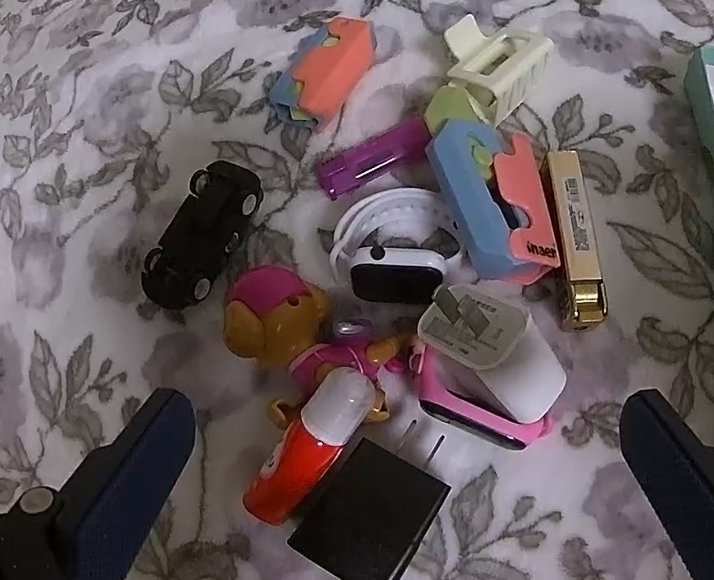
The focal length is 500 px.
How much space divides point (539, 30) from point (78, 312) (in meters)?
0.316

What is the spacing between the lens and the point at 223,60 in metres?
0.293

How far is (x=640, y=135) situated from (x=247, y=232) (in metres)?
0.213

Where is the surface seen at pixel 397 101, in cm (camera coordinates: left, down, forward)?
(-2.1, -10.2, 25.8)

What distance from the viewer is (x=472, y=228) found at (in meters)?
0.189

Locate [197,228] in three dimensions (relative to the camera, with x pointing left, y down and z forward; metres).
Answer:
(0.075, -0.027, 0.225)

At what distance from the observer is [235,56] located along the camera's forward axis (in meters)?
0.293

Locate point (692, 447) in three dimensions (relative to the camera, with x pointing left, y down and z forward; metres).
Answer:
(-0.064, 0.032, 0.078)

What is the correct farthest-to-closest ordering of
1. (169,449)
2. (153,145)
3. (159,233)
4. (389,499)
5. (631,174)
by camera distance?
(153,145) > (159,233) > (631,174) > (389,499) > (169,449)

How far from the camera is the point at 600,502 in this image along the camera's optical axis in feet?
0.578

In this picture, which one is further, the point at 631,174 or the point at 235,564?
the point at 631,174

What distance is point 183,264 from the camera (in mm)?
221

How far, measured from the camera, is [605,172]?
0.733 ft

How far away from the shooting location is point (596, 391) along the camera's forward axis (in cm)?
19.2

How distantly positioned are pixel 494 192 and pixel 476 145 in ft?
0.074

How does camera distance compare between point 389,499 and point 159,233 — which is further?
point 159,233

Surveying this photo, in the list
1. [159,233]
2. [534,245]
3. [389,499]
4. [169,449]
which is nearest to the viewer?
[169,449]

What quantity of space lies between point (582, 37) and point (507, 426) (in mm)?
232

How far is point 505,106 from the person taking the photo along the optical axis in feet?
0.758

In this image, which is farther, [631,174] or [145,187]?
[145,187]

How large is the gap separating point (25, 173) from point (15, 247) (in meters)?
0.060

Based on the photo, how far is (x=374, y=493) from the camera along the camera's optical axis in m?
0.170

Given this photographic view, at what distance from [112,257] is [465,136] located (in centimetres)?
19.7
